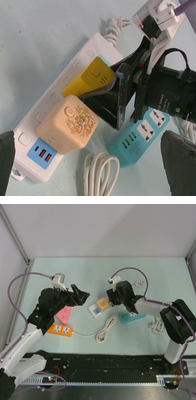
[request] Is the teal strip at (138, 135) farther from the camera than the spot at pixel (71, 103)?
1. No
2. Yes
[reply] 2
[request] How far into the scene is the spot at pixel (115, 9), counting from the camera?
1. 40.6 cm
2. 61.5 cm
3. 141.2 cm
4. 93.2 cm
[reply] 2
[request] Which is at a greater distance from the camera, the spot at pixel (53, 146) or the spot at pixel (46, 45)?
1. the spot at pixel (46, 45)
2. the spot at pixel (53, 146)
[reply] 1
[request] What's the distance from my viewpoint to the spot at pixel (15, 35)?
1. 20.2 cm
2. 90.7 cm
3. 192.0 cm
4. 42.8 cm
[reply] 4
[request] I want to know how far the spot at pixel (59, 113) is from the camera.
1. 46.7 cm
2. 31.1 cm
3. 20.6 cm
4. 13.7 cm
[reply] 2
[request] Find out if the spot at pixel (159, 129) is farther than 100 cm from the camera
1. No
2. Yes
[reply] 1
